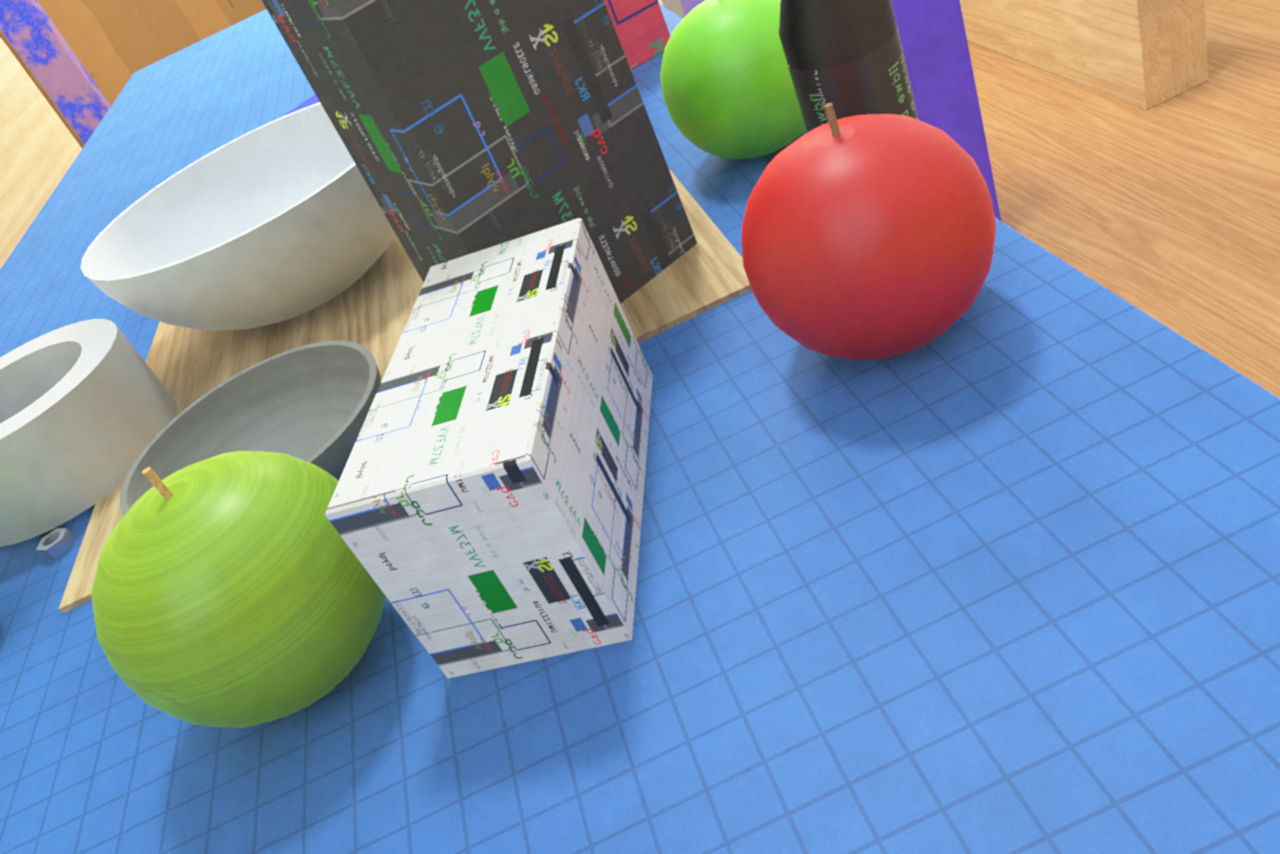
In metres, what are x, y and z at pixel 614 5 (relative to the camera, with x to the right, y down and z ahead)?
(-0.016, -0.268, 0.663)

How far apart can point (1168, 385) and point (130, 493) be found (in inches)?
14.51

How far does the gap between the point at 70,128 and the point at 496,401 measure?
292.2 centimetres

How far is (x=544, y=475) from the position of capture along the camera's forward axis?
0.855 feet

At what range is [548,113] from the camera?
1.293 ft

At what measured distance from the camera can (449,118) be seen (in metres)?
0.371

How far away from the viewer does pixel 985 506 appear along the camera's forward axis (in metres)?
0.283

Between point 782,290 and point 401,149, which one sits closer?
point 782,290

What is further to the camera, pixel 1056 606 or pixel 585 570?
pixel 585 570

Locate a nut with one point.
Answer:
[56,544]

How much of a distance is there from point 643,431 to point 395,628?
0.343 ft

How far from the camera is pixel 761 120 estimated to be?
0.470m

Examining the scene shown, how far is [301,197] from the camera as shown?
64.4cm

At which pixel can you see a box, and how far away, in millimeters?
(506, 459), 256 millimeters

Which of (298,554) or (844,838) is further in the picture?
(298,554)

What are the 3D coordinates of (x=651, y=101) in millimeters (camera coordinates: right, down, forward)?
(7, -195, 627)

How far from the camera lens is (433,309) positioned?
33.9 centimetres

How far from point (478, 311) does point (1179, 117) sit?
2.106 m

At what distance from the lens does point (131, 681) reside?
288mm
